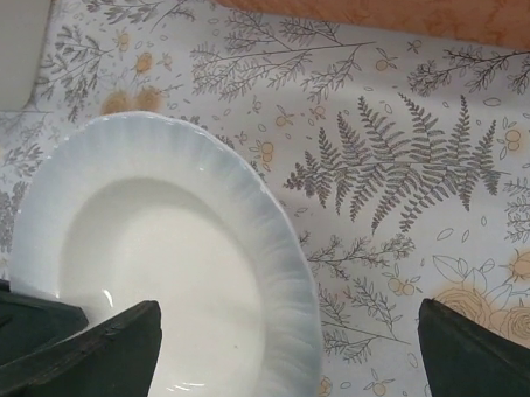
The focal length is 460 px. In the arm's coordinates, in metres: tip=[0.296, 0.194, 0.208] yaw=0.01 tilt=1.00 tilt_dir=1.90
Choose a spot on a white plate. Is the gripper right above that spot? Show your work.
White plate: pixel (141, 210)
Spot straight below the gripper: (318, 305)
Offset right in the image ≈ -0.106 m
Offset up in the image ≈ 0.044 m
Image right, in the arm's axes = (cos(yaw), sin(yaw)) = (cos(0.01), sin(0.01)) = (1.000, 0.010)
Image up, in the arm's axes = (-sin(yaw), cos(yaw)) = (-0.010, 1.000)
Move = offset right × image right + offset up × image up = -0.106 × (1.000, 0.010) + 0.044 × (-0.010, 1.000) = (-0.106, 0.043) m
New position = tip + move = (0.296, 0.194) + (-0.106, 0.043) = (0.190, 0.237) m
Distance to move = √((-0.106)² + 0.043²) = 0.114 m
Lined up (within 0.02 m)? 0.114 ≥ 0.02, so no
